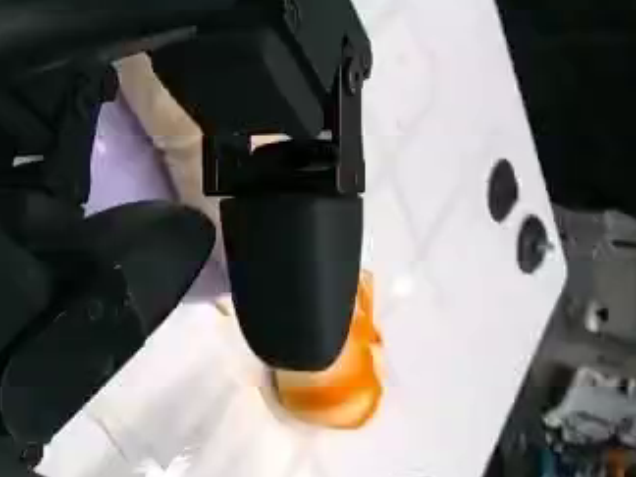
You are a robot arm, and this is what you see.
the depth at the spot at pixel (631, 464)? 246.4 cm
the depth at the spot at pixel (187, 446)? 42.2 cm
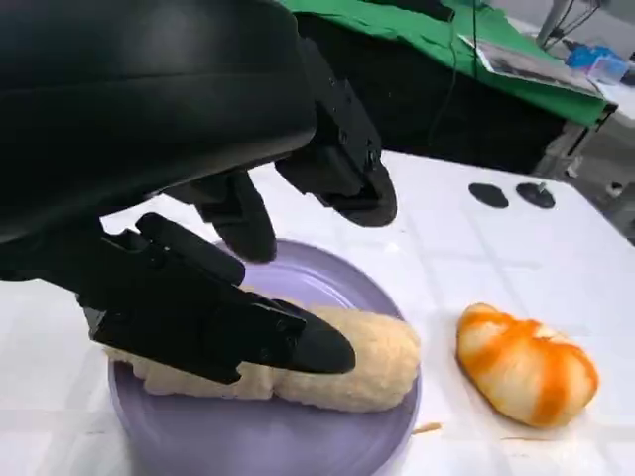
the depth at the spot at pixel (426, 416)? 26.4 cm
the depth at the spot at pixel (606, 435)? 28.2 cm
